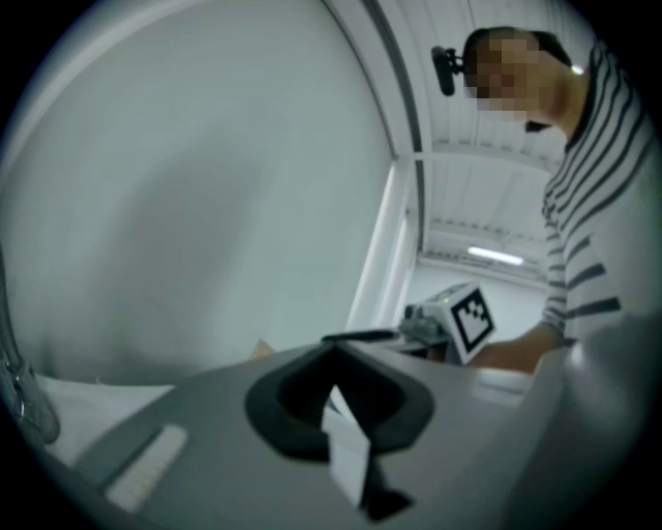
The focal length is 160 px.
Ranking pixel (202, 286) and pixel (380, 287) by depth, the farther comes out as pixel (380, 287).
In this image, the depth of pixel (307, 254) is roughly 60.3 centimeters.
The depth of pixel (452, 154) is 111.6 centimeters.
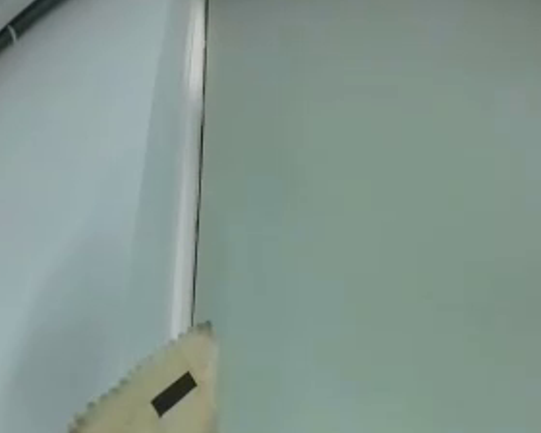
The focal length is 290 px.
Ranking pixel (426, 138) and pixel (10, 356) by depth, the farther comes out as pixel (426, 138).
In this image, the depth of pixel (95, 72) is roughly 64.3 centimeters.
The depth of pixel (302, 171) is 58.5 centimeters.
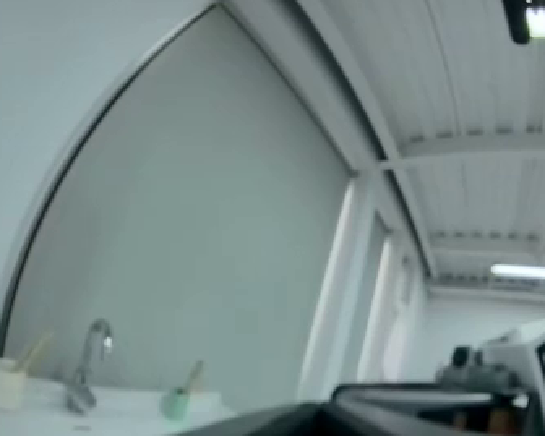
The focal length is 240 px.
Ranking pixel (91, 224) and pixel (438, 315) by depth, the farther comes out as pixel (438, 315).
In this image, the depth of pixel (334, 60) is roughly 156.7 centimeters.
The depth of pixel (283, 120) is 143.2 centimeters.
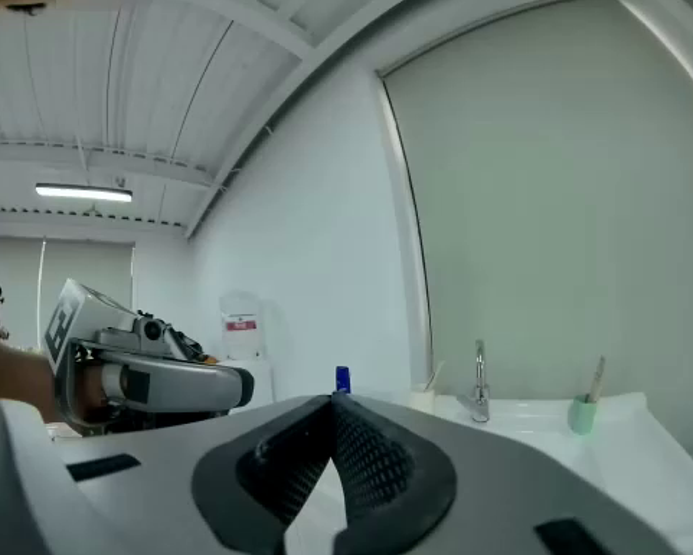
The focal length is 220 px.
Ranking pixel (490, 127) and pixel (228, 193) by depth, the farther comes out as pixel (228, 193).
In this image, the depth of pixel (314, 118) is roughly 120.3 centimeters.
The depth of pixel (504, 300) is 67.1 centimeters.
